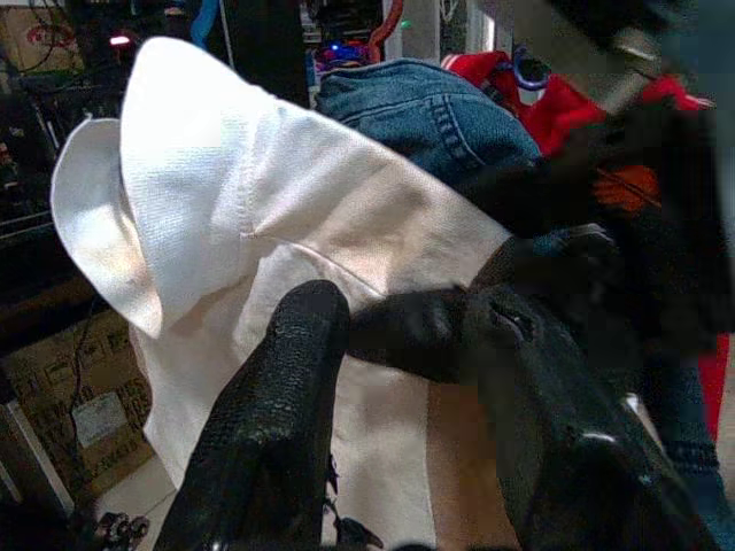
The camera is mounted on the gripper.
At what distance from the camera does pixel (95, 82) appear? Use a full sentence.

The depth of pixel (95, 82) is 90.6 cm.

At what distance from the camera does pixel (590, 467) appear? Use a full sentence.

The depth of pixel (590, 467) is 6.0 cm.

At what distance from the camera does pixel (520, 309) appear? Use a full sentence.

The depth of pixel (520, 309) is 8.1 cm.

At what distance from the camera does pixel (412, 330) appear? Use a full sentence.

The depth of pixel (412, 330) is 12.8 cm.

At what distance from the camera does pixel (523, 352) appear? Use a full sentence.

The depth of pixel (523, 352) is 7.3 cm.

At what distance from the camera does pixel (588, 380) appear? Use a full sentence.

The depth of pixel (588, 380) is 6.7 cm.

